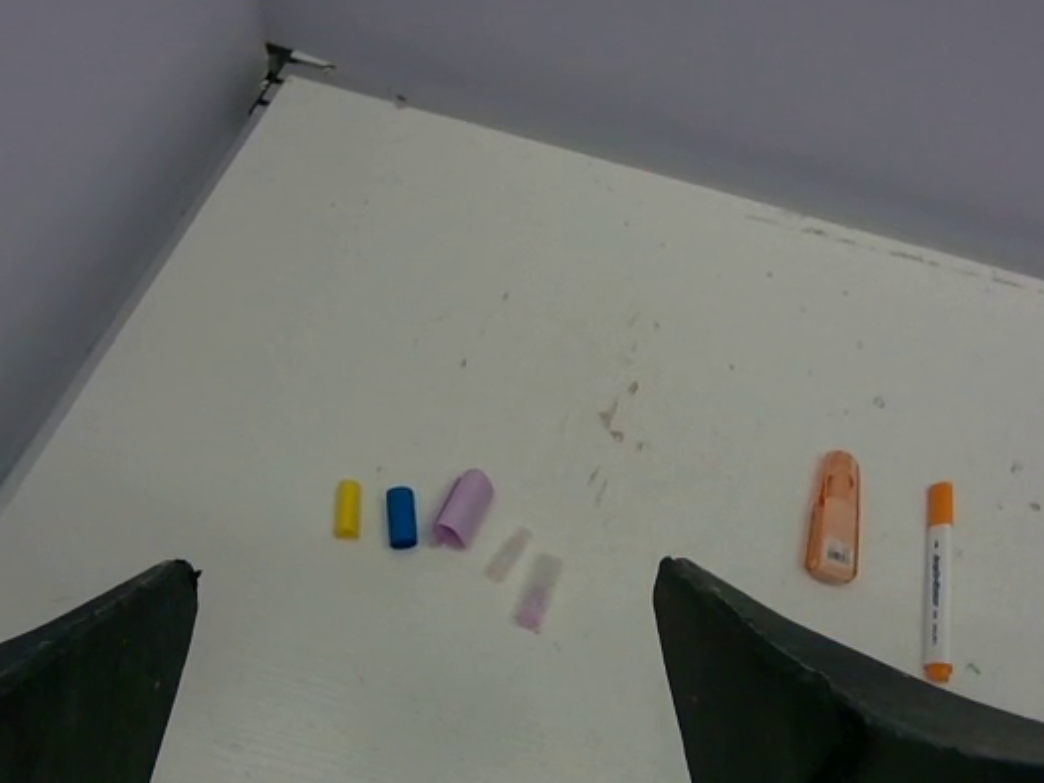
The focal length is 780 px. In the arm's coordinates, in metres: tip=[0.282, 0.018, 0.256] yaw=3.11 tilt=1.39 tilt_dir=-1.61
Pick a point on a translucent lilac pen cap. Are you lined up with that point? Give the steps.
Translucent lilac pen cap: at (455, 528)
Spot straight below the gripper: (409, 774)
Offset right in the image ~ 0.017 m
Offset up in the image ~ 0.117 m
Image right, in the arm's axes = (cos(yaw), sin(yaw)) = (cos(3.11), sin(3.11)) = (-1.000, 0.032)
Image up, in the arm's axes = (-sin(yaw), cos(yaw)) = (-0.032, -1.000)
Move = offset right * image right + offset up * image up = 0.017 * (-1.000, 0.032) + 0.117 * (-0.032, -1.000) = (-0.021, -0.116) m
Target = tip + move = (0.282, 0.018) + (-0.021, -0.116) = (0.261, -0.098) m
Distance to move = sqrt((-0.021)**2 + (-0.116)**2) = 0.118 m
Lined up (within 0.02 m)? 0.118 >= 0.02, so no
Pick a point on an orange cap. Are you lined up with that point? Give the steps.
Orange cap: at (941, 491)
Spot straight below the gripper: (409, 774)
Offset right in the image ~ 0.309 m
Offset up in the image ~ 0.160 m
Image right, in the arm's axes = (cos(yaw), sin(yaw)) = (cos(3.11), sin(3.11)) = (-1.000, 0.032)
Image up, in the arm's axes = (-sin(yaw), cos(yaw)) = (-0.032, -1.000)
Move = offset right * image right + offset up * image up = 0.309 * (-1.000, 0.032) + 0.160 * (-0.032, -1.000) = (-0.314, -0.150) m
Target = tip + move = (0.282, 0.018) + (-0.314, -0.150) = (-0.032, -0.132) m
Distance to move = sqrt((-0.314)**2 + (-0.150)**2) = 0.348 m
Lined up (within 0.02 m)? 0.348 >= 0.02, so no
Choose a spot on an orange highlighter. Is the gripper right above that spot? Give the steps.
Orange highlighter: at (831, 558)
Spot straight below the gripper: (409, 774)
Offset right in the image ~ 0.225 m
Offset up in the image ~ 0.111 m
Image right, in the arm's axes = (cos(yaw), sin(yaw)) = (cos(3.11), sin(3.11)) = (-1.000, 0.032)
Image up, in the arm's axes = (-sin(yaw), cos(yaw)) = (-0.032, -1.000)
Move = offset right * image right + offset up * image up = 0.225 * (-1.000, 0.032) + 0.111 * (-0.032, -1.000) = (-0.229, -0.104) m
Target = tip + move = (0.282, 0.018) + (-0.229, -0.104) = (0.053, -0.086) m
Distance to move = sqrt((-0.229)**2 + (-0.104)**2) = 0.252 m
Lined up (within 0.02 m)? 0.252 >= 0.02, so no
